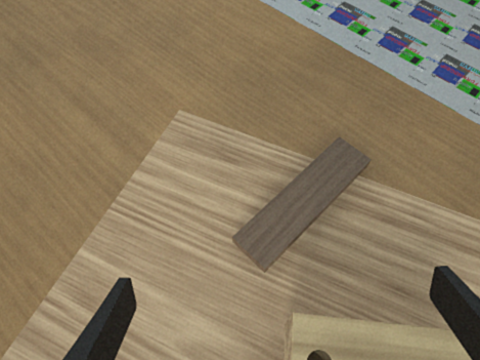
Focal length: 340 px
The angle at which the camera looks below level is 60°.
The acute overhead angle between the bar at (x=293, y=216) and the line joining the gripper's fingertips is 44°.
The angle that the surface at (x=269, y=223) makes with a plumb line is 90°.
